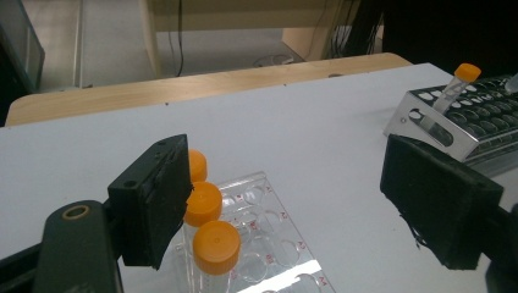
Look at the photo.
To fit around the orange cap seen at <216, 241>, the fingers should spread 0.8 in.
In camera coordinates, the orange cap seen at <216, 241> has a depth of 4.5 in.
